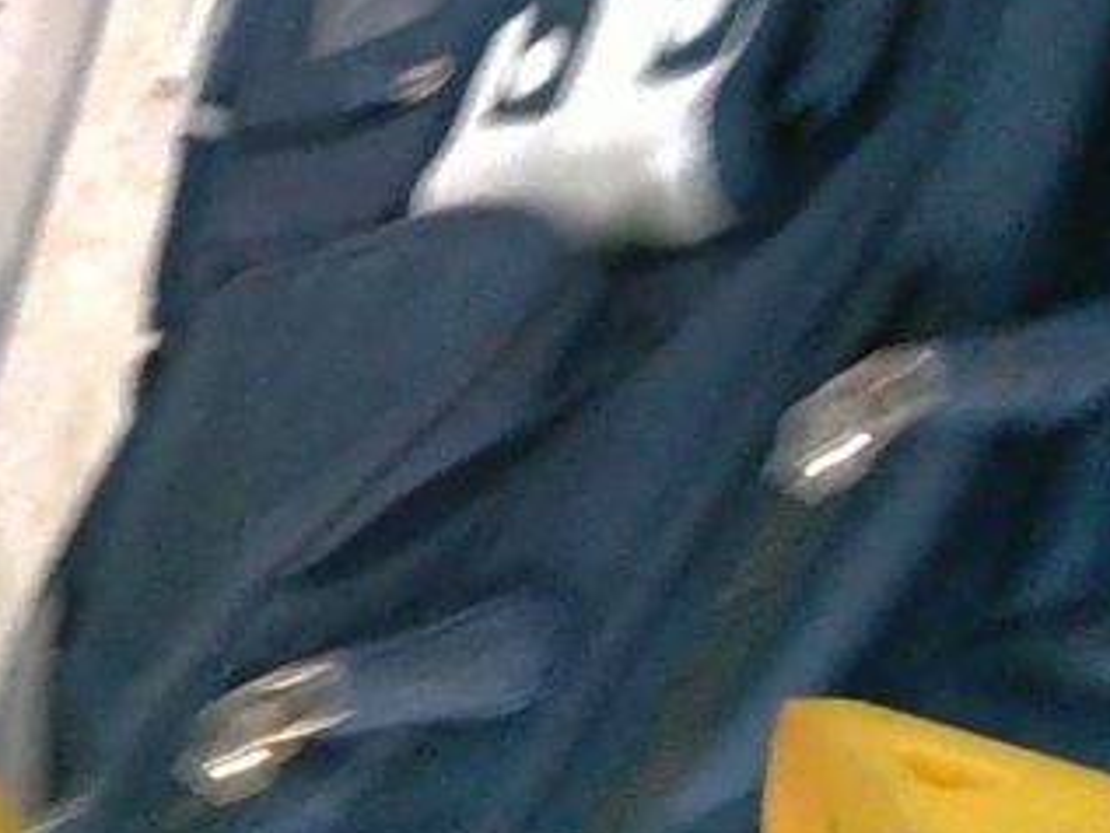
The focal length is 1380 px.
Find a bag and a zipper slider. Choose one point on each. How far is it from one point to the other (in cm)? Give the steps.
Bag: pixel (828, 204), depth: about 19.6 cm
Zipper slider: pixel (477, 666), depth: about 17.1 cm
Difference in the image plane: about 7.8 cm
Depth difference = 19.6 - 17.1 = 2.5 cm
Straight-line distance = sqrt(difference in the image plane^2 + depth difference^2) = sqrt(7.8^2 + 2.5^2) = 8.2 cm
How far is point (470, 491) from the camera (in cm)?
18.7
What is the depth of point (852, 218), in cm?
19.3
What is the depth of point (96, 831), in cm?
17.4
